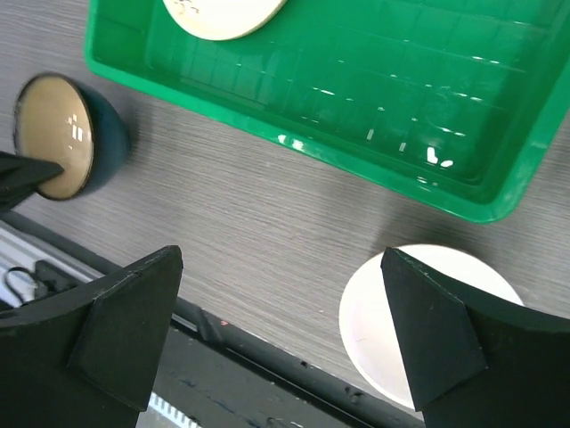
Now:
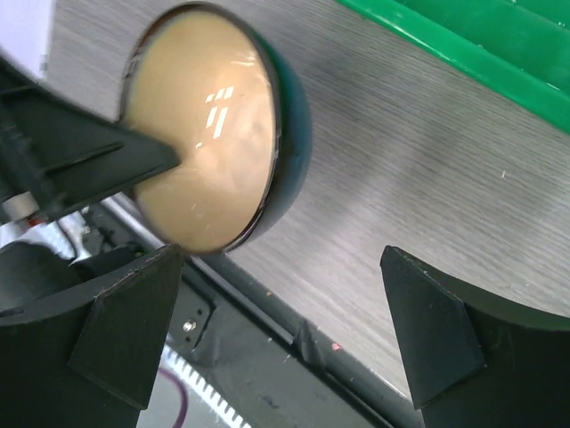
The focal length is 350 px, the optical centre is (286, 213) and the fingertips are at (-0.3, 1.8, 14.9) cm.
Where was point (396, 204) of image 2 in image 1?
[221, 202]
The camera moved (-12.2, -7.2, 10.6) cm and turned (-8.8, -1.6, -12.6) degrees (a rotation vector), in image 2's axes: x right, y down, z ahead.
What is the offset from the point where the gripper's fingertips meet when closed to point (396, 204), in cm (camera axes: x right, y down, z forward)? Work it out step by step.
Match in image 1: (221, 202)
Lens distortion: small
With the camera's turn undone = (221, 202) rotated by (8.8, 1.6, 12.6) degrees = (240, 135)
Parallax in x = 240 − 396 = -156 px
Pixels from centre = 240 − 286 = -46 px
Depth = (focal length × move right − pixels from centre × move ahead) / parallax = (350 × (-12.2) − (-46) × 10.6) / (-156) = (-4270 − (-487.6)) / (-156) = -3782.4 / (-156) = 24.2 cm
Right of the camera = (x − centre x) × depth / focal length = (396 − 286) × 24.2 / 350 = 7.6 cm
Down from the camera = (y − centre y) × depth / focal length = (204 − 213) × 24.2 / 350 = -0.6 cm
Offset = (right, down, depth) − fingertips = (7.6, -0.6, 24.2) − (-0.3, 1.8, 14.9) = (7.9, -2.4, 9.3) cm
Would the fingertips close on that exact spot? no
